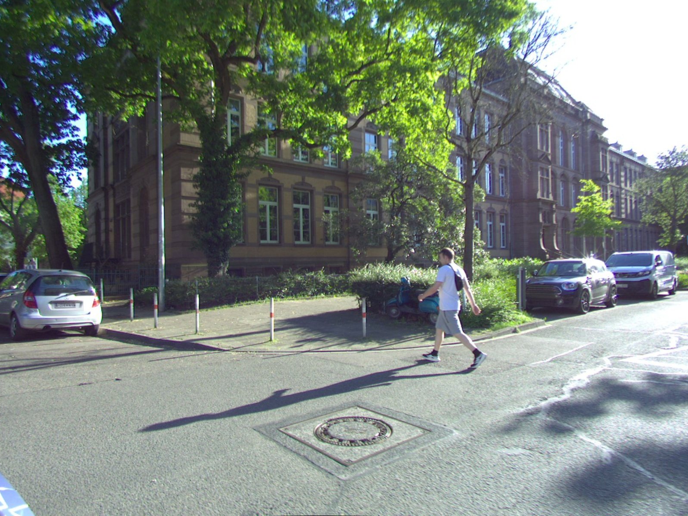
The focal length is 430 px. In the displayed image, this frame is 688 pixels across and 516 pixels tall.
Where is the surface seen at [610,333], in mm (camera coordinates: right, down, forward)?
(5052, 1405, 8413)

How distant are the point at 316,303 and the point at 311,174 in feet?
40.5

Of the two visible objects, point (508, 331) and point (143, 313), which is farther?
point (143, 313)

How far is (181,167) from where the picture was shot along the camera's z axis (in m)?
19.2

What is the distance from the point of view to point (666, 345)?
7.29 meters

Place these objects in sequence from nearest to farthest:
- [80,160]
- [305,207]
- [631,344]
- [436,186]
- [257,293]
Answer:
[631,344], [257,293], [436,186], [80,160], [305,207]

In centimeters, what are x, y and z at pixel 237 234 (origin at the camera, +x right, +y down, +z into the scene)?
(-412, -90, 1631)

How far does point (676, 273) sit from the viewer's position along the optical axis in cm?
1938

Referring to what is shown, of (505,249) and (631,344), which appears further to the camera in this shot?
(505,249)

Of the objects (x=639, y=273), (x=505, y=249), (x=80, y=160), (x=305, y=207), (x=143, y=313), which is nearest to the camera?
(x=143, y=313)

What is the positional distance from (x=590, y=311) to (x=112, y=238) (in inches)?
1081

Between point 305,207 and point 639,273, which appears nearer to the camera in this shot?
point 639,273

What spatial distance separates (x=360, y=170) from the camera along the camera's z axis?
26914 mm

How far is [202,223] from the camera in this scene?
16.1 metres

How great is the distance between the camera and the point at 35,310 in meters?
9.10

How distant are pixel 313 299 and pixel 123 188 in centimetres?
1787

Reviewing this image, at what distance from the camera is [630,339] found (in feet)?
25.6

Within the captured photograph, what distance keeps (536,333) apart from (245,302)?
883 centimetres

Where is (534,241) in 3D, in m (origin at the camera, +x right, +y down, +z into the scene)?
(17.10, -1.46, 39.58)

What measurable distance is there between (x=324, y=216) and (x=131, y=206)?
36.1 ft

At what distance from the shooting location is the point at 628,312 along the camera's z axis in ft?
37.6

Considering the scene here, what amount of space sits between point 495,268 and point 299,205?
11996 millimetres

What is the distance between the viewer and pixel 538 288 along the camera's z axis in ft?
42.2
